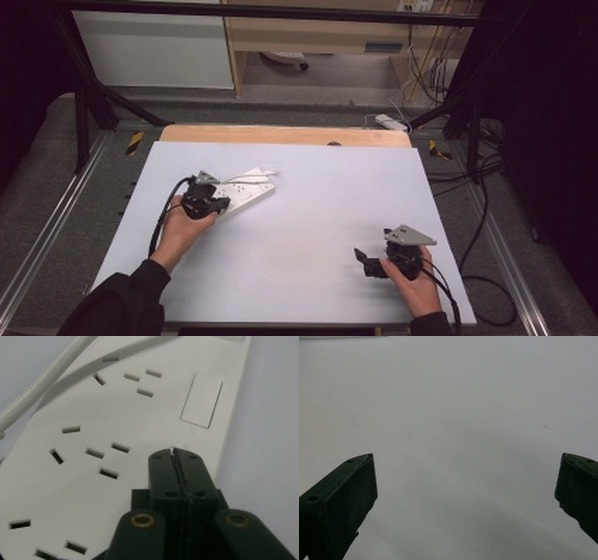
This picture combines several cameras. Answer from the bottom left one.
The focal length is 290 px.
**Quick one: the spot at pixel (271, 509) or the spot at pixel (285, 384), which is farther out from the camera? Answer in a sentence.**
It would be the spot at pixel (285, 384).

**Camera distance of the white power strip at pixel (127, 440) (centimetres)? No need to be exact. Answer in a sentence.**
It's about 13cm away.

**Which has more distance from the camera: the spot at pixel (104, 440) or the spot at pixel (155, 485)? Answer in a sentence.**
The spot at pixel (104, 440) is deeper.

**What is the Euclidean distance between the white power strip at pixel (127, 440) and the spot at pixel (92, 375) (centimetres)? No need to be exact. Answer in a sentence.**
They're about 4cm apart.

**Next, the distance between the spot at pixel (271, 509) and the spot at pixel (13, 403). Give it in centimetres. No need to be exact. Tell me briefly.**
Looks like 13cm.

